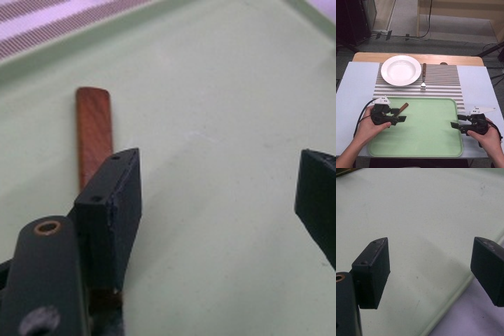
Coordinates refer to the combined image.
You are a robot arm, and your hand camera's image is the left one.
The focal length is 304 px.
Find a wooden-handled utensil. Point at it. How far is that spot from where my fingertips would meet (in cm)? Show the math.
Where the fingertips would meet: pixel (216, 185), depth ≈ 11.2 cm
Wooden-handled utensil: pixel (93, 132), depth ≈ 13.6 cm
Forward = object depth − fingertip depth = 13.6 − 11.2 = 2.4 cm
Right of the fingertips ≈ -5.3 cm
Down from the fingertips ≈ -2.2 cm
Distance = √(forward² + right² + down²) = √(2.4² + (-5.3)² + (-2.2)²) = 6.2 cm
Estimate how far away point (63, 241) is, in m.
0.06
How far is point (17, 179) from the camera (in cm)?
12.2
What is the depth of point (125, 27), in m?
0.18
